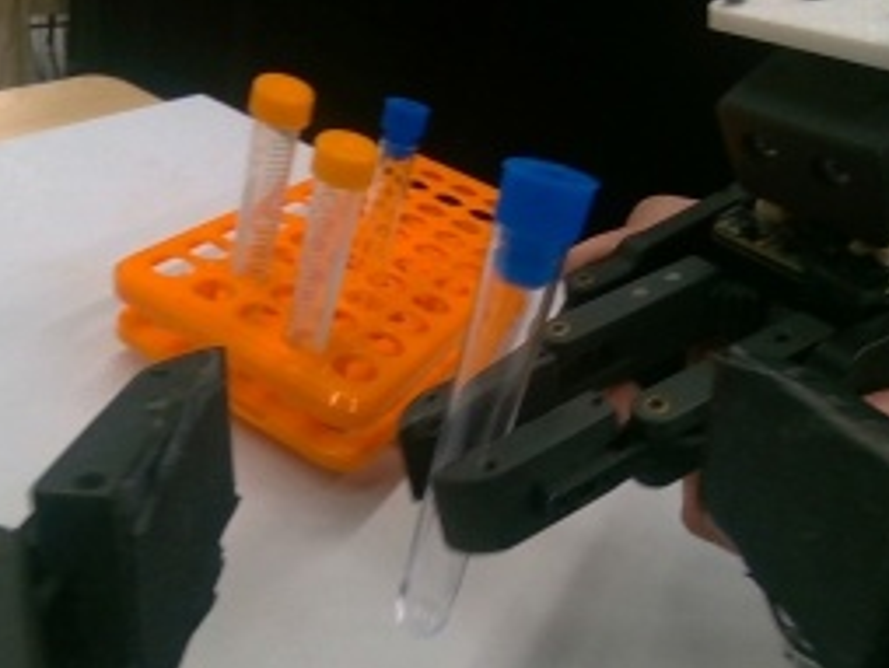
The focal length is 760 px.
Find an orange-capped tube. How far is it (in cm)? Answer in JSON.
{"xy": [281, 99], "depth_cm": 26.0}
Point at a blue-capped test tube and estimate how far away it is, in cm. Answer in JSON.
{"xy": [544, 204], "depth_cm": 12.7}
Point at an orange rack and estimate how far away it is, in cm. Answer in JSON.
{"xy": [327, 396], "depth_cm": 27.1}
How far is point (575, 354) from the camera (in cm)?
17.1
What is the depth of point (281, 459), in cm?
30.6
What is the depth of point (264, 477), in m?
0.30
